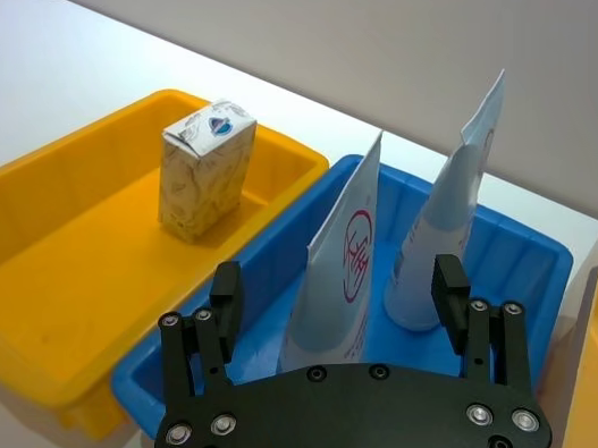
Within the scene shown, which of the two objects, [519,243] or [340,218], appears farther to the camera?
[519,243]

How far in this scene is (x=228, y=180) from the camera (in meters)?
0.330

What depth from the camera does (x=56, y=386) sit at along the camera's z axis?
201 millimetres

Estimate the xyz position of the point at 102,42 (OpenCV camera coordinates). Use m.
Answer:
(-0.252, -0.234, 0.582)

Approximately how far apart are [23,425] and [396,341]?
0.738 feet

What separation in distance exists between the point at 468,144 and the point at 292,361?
0.117 meters

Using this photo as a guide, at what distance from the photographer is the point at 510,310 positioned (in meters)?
0.145

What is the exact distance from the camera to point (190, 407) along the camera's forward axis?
4.51 inches

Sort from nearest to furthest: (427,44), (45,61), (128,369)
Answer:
(128,369) → (427,44) → (45,61)

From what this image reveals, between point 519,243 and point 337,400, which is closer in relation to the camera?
point 337,400

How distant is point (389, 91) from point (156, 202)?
0.854 ft

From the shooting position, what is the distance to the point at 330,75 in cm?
49.2

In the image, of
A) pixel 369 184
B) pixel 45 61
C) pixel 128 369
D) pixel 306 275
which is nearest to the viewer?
pixel 306 275

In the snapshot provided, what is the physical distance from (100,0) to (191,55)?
178mm

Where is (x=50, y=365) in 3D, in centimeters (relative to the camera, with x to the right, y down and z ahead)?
(-14.9, 8.5, 27.6)

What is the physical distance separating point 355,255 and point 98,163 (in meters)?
0.263

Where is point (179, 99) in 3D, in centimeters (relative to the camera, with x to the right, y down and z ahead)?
(-9.9, -10.4, 37.6)

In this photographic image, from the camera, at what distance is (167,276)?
32.7 cm

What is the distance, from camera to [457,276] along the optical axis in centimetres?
15.8

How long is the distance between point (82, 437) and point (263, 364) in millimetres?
107

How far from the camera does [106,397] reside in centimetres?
21.8

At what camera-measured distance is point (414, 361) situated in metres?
0.292

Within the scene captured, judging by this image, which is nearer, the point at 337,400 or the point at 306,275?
the point at 337,400
